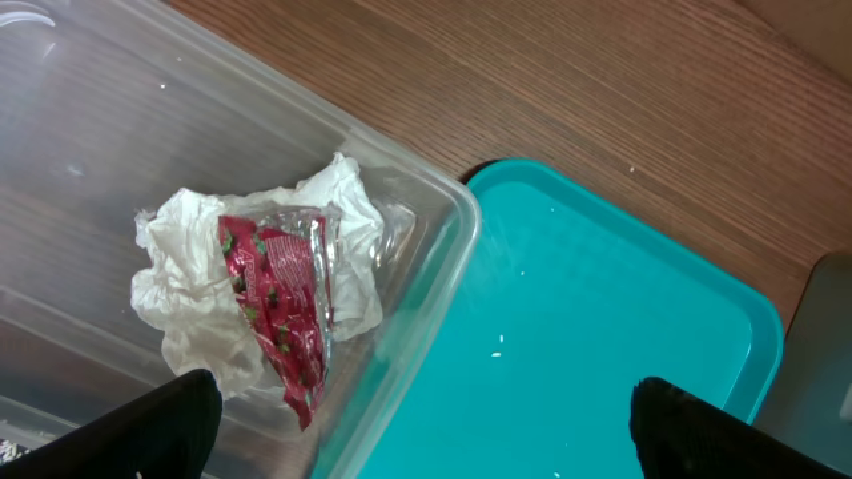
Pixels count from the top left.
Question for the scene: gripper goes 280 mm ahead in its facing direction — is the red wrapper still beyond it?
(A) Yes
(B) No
B
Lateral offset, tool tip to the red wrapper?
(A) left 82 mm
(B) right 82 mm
A
